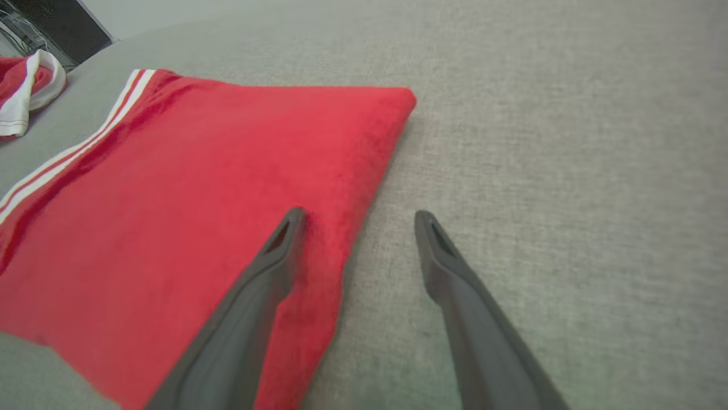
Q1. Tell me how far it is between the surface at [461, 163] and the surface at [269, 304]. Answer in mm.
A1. 96 mm

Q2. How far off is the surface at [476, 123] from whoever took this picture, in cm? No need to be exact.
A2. 13 cm

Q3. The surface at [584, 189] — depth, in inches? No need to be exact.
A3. 4 in

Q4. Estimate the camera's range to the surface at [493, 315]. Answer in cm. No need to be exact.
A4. 7 cm

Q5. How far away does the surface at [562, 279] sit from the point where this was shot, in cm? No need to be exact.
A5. 9 cm

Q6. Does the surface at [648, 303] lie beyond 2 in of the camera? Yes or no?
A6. Yes

